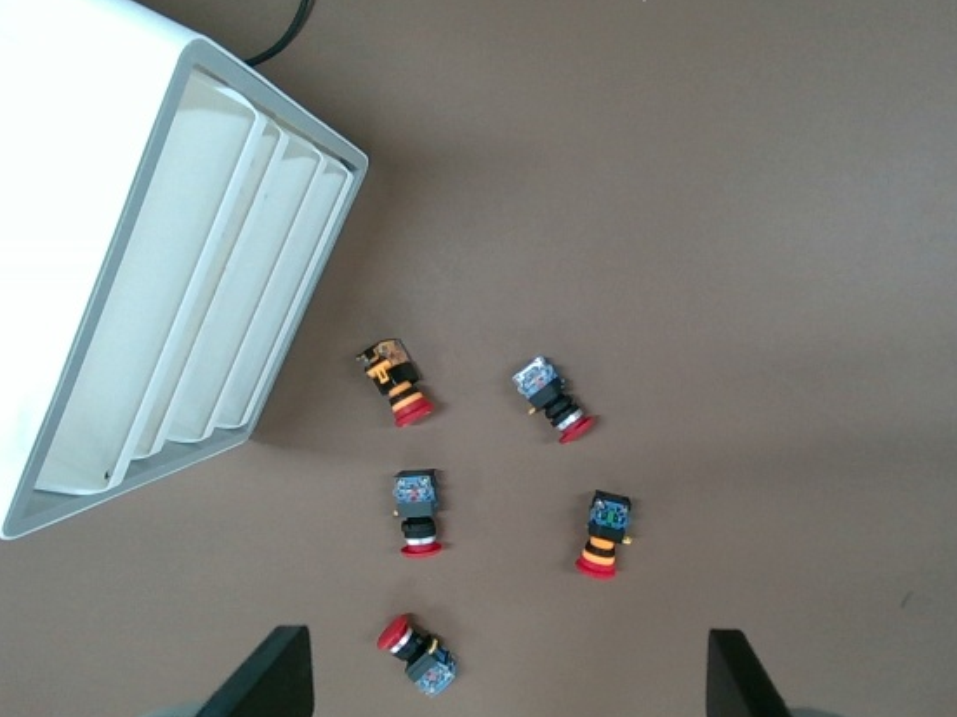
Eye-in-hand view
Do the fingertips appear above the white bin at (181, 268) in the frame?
No.

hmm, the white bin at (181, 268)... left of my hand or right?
Left, I think.

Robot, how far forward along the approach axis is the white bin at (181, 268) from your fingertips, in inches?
9.5 inches or so.

